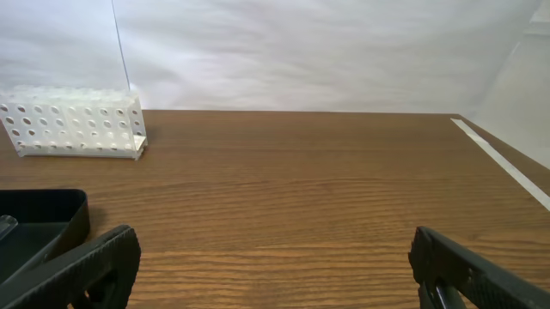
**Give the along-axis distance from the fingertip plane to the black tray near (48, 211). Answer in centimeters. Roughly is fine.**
14 centimetres

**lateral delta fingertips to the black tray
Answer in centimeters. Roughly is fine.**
26 centimetres left

